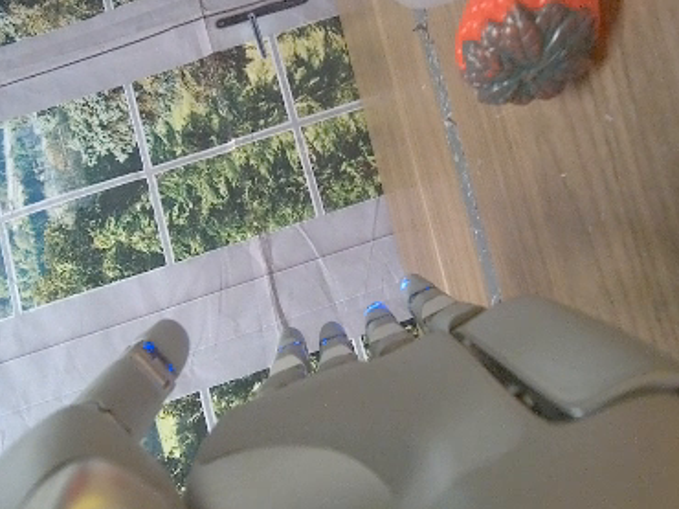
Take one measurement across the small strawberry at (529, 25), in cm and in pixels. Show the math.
Physical span ≈ 3.8 cm
Opposite edges: (464, 10), (595, 40)
Span in pixels = √((595 - 464)² + (40 - 10)²) = 134 px
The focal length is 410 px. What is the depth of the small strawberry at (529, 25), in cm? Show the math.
Distance = focal length × physical span / span in pixels = 410 × 3.8 / 134 = 11.6 cm
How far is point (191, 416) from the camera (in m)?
0.50
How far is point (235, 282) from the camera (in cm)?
51.5
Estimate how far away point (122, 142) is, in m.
0.53
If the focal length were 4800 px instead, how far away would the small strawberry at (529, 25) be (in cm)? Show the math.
Distance = focal length × physical span / span in pixels = 4800 × 3.8 / 134 = 136.1 cm
